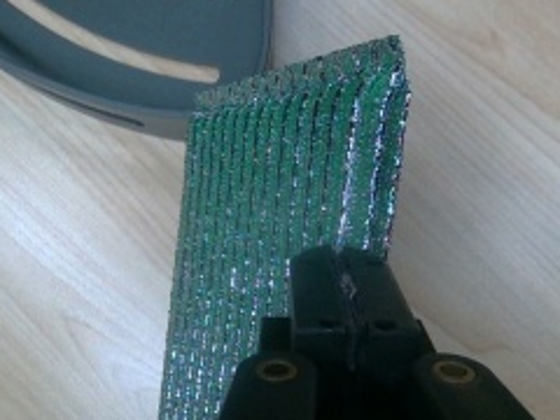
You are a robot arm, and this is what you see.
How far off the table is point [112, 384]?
Point [112, 384] is 0.000 m above the table.
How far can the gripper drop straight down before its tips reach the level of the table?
The fingertips are 0.115 m off the table.
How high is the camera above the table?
The lens's height over the table is 0.227 m.
